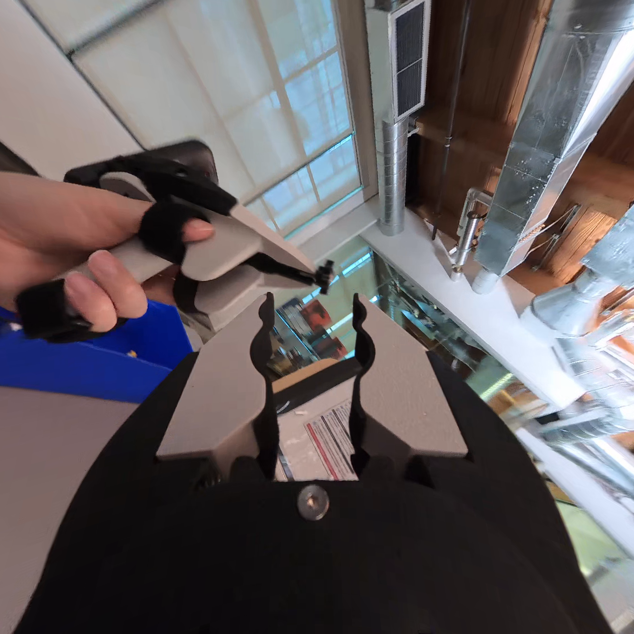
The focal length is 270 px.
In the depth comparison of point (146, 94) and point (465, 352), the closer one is point (146, 94).
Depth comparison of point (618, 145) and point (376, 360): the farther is point (618, 145).
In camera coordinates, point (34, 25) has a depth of 1.58 meters.
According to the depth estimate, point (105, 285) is 0.15 meters from the camera.
